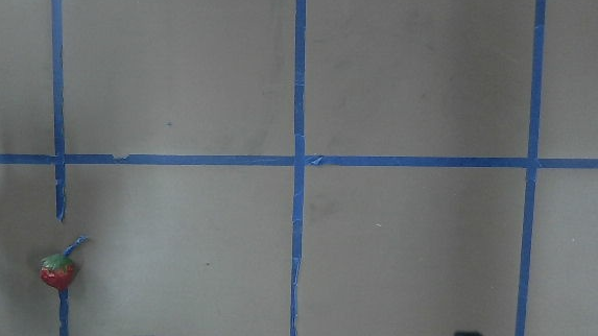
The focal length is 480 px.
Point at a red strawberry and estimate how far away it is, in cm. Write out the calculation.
Location: (58, 268)
Edges: (42, 262), (72, 278)
Size in the image = √((72 − 42)² + (278 − 262)²) = 34 px
Physical size ≈ 3.3 cm
Distance from the camera = focal length × physical size / size in the image = 480 × 3.3 / 34 = 46.6 cm
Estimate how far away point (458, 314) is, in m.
0.507
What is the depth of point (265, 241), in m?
0.502
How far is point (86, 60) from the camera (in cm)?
48.7
